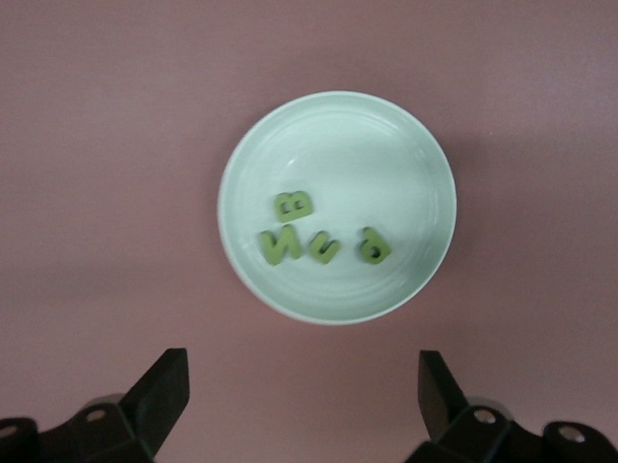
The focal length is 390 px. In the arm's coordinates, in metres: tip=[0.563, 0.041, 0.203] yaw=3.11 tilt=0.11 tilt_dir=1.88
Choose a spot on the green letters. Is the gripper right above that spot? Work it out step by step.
Green letters: pixel (324, 237)
Going straight down, the gripper lands at: (308, 251)
Gap right in the image ≈ 0.014 m
Gap up in the image ≈ 0.013 m
Image right, in the arm's axes = (cos(yaw), sin(yaw)) = (cos(3.11), sin(3.11)) = (-1.000, 0.032)
Image up, in the arm's axes = (-sin(yaw), cos(yaw)) = (-0.032, -1.000)
Move = gap right × image right + gap up × image up = 0.014 × (-1.000, 0.032) + 0.013 × (-0.032, -1.000) = (-0.014, -0.013) m
New position = tip + move = (0.563, 0.041) + (-0.014, -0.013) = (0.549, 0.028) m
Length of the move = √((-0.014)² + (-0.013)²) = 0.019 m
Lined up (within 0.02 m)? 0.019 < 0.02, so yes
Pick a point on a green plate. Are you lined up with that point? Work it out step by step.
Green plate: pixel (406, 148)
Going straight down, the gripper lands at: (308, 251)
Gap right in the image ≈ 0.087 m
Gap up in the image ≈ 0.090 m
Image right, in the arm's axes = (cos(yaw), sin(yaw)) = (cos(3.11), sin(3.11)) = (-1.000, 0.032)
Image up, in the arm's axes = (-sin(yaw), cos(yaw)) = (-0.032, -1.000)
Move = gap right × image right + gap up × image up = 0.087 × (-1.000, 0.032) + 0.090 × (-0.032, -1.000) = (-0.090, -0.087) m
New position = tip + move = (0.563, 0.041) + (-0.090, -0.087) = (0.473, -0.046) m
Length of the move = √((-0.090)² + (-0.087)²) = 0.125 m
Lined up (within 0.02 m)? 0.125 ≥ 0.02, so no
